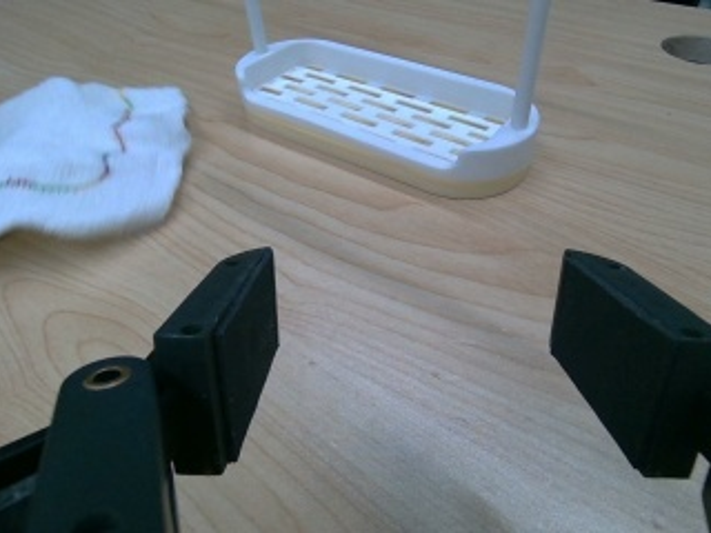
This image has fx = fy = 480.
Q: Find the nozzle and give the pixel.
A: I can't spot any nozzle.
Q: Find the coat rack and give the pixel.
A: I don't see the coat rack anywhere in the frame.
